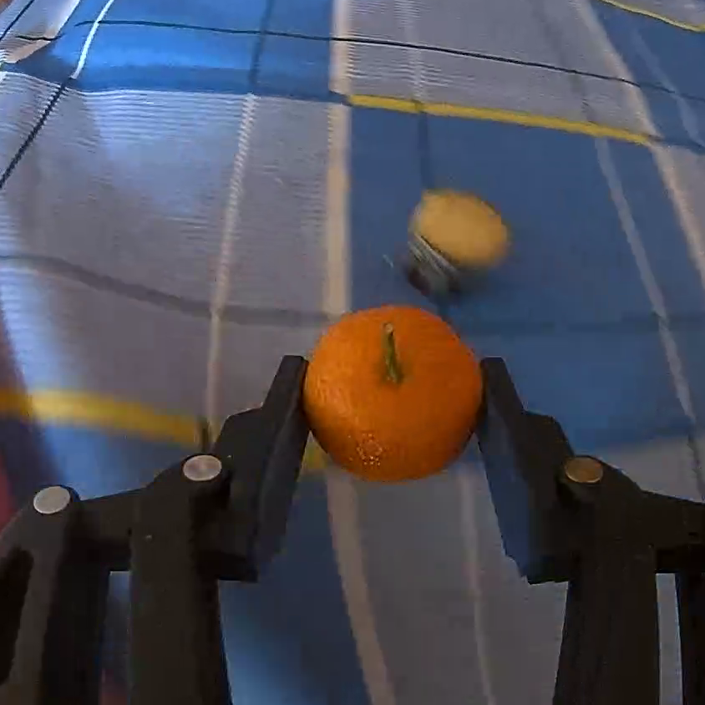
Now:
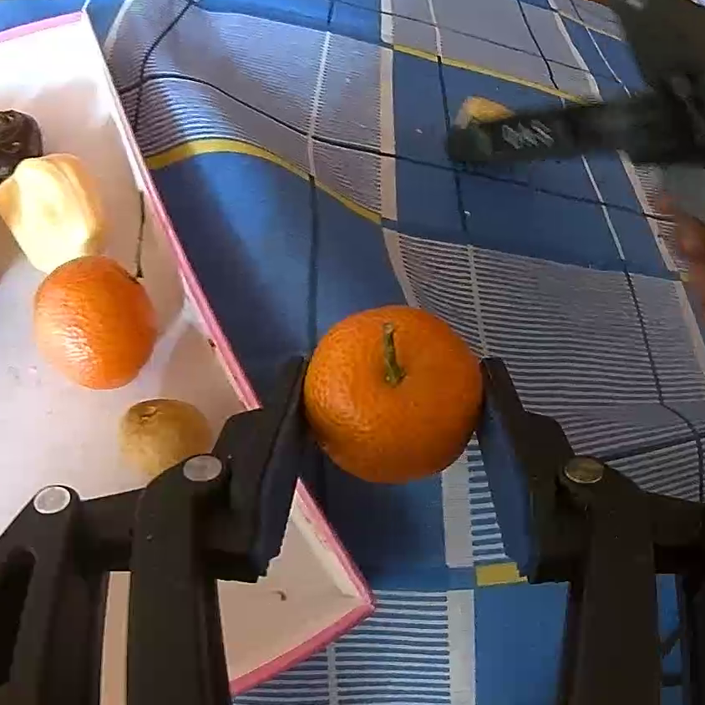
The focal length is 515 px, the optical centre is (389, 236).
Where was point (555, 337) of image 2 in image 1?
hidden
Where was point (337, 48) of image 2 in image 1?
[265, 123]
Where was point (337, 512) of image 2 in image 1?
out of view
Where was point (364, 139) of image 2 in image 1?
[299, 295]
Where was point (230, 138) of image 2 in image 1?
[78, 387]
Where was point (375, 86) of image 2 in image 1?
[320, 183]
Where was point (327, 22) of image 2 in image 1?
[252, 75]
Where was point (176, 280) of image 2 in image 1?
hidden
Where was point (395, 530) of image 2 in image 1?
out of view
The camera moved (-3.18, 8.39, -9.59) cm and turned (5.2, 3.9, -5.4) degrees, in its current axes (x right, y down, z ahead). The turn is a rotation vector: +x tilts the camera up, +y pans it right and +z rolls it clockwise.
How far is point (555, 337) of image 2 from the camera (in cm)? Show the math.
Same point in image 1: hidden, so can't triangulate
Estimated depth ≈ 21.6 cm
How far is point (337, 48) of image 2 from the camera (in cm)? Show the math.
Same point in image 1: (265, 123)
Lens distortion: too large to triangulate
Estimated depth ≈ 31.2 cm
